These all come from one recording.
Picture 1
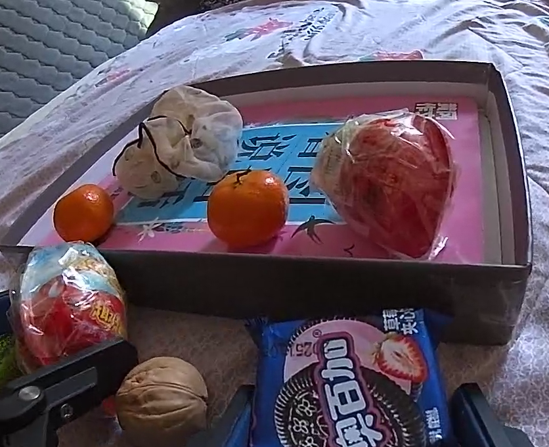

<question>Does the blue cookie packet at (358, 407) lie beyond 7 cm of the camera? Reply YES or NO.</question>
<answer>YES</answer>
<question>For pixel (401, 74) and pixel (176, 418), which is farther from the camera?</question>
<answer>It would be pixel (401, 74).</answer>
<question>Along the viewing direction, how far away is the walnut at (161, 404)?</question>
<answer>11.1 cm or so.</answer>
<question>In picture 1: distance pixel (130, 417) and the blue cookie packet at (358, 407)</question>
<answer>approx 7.1 cm</answer>
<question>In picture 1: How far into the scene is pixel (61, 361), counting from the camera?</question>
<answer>Close to 11.1 cm.</answer>
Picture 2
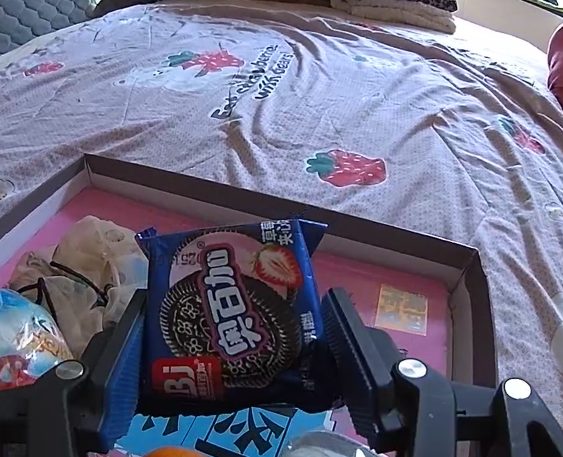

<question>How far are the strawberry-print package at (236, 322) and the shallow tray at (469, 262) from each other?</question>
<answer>The distance is about 17.9 cm.</answer>
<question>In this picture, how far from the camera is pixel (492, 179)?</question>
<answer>That's 33.5 cm.</answer>
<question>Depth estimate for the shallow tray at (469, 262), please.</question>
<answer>The shallow tray at (469, 262) sits about 22.1 cm away.</answer>
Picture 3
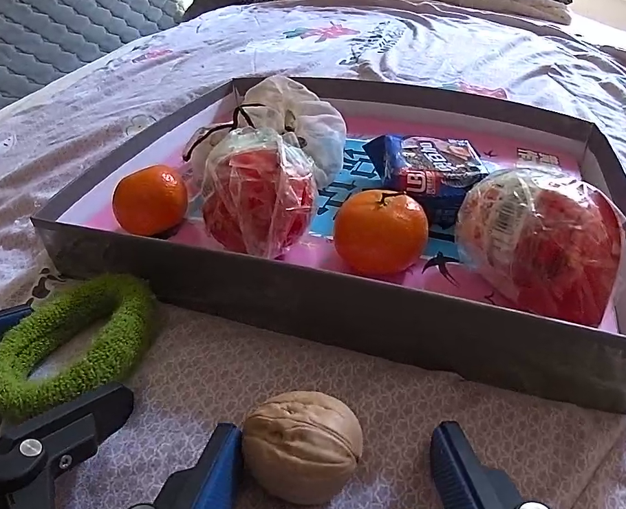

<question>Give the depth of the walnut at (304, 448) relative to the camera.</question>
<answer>Roughly 9.7 cm.</answer>
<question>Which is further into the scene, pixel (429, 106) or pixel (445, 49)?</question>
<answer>pixel (445, 49)</answer>
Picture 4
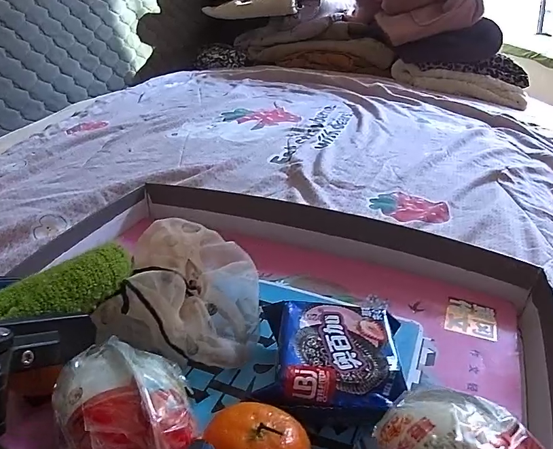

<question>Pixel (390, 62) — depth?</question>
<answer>The camera is 112.0 cm from pixel (390, 62).</answer>
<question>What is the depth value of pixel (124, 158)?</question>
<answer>It's about 45.9 cm away.</answer>
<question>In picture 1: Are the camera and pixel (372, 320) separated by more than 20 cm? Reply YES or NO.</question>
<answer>NO</answer>
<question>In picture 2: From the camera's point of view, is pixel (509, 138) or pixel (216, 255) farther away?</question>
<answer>I think pixel (509, 138).</answer>
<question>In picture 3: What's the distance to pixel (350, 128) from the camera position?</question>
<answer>30.4 cm.</answer>
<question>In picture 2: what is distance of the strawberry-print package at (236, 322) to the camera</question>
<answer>It's about 10.2 cm away.</answer>
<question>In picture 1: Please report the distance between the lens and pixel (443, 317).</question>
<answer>It's 11.5 cm away.</answer>
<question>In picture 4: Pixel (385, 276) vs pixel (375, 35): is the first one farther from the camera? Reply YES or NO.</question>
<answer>NO</answer>
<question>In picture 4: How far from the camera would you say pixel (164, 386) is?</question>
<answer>The depth is 12.1 cm.</answer>
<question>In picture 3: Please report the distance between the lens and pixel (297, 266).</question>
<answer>Approximately 13.8 cm.</answer>
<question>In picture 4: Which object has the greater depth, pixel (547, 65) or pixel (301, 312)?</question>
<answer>That's pixel (547, 65).</answer>
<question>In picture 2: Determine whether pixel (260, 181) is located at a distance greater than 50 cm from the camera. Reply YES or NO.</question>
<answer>NO</answer>
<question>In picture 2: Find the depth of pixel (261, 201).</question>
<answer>Somewhere near 24.8 cm.</answer>
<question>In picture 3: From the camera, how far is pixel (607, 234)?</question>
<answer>Its depth is about 12.1 cm.</answer>
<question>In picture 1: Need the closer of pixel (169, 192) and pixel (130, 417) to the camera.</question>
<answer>Pixel (130, 417) is nearer.</answer>
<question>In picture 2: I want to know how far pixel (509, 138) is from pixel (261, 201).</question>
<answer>My estimate is 33.7 cm.</answer>
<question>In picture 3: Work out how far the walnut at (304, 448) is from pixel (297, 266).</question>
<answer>Around 6.0 cm.</answer>
